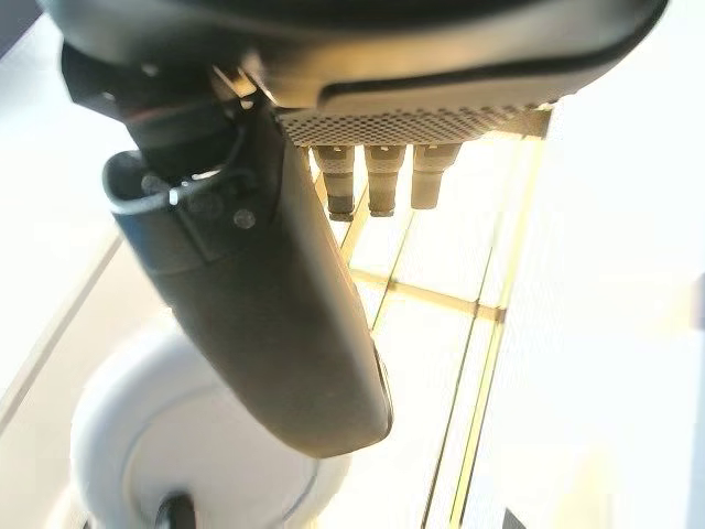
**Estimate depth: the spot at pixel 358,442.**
~95 millimetres

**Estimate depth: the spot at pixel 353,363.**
~81 millimetres

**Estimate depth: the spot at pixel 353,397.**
~85 millimetres

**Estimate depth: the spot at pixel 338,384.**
~82 millimetres

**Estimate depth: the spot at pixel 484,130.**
~75 millimetres

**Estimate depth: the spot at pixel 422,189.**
~152 millimetres

